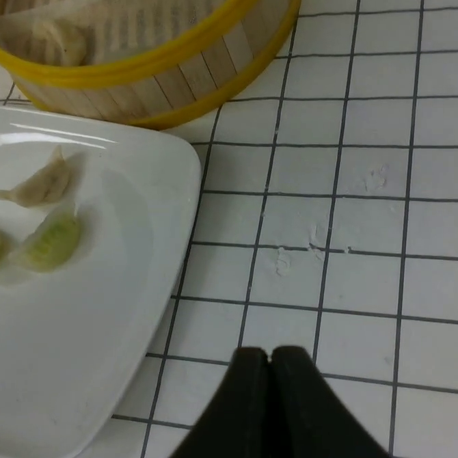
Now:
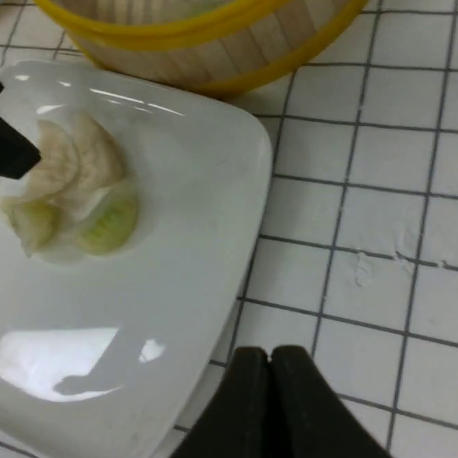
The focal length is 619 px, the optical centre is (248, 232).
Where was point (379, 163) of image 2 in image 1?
[293, 174]
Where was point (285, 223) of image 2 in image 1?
[214, 230]
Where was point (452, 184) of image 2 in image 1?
[353, 186]
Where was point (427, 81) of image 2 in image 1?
[331, 108]
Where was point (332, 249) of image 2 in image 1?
[255, 247]
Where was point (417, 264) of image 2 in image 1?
[327, 252]
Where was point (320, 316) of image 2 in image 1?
[246, 304]
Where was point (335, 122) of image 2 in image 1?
[255, 144]
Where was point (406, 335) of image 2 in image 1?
[320, 310]
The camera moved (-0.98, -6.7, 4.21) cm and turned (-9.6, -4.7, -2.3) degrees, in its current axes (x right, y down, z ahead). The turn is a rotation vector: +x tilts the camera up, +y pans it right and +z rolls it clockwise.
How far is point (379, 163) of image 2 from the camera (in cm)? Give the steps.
Match in image 1: (293, 174)
Lens distortion: small
Without the rotation = (293, 174) rotated by (9.6, 4.7, 2.3) degrees = (351, 69)
Parallax in y = 69 - 163 = -94 px
Pixels from centre = 69 - 232 = -163 px
Depth = (focal length * move down - pixels from centre * move ahead) / parallax = (619 * (-6.7) - (-163) * 4.21) / (-94) = (-4147.3 - (-686.23)) / (-94) = -3461.07 / (-94) = 36.8 cm
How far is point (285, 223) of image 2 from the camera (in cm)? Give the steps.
Match in image 1: (214, 230)
Lens distortion: small
Without the rotation = (214, 230) rotated by (9.6, 4.7, 2.3) degrees = (267, 125)
Parallax in y = 125 - 223 = -98 px
Pixels from centre = 125 - 232 = -107 px
Depth = (focal length * move down - pixels from centre * move ahead) / parallax = (619 * (-6.7) - (-107) * 4.21) / (-98) = (-4147.3 - (-450.47)) / (-98) = -3696.83 / (-98) = 37.7 cm
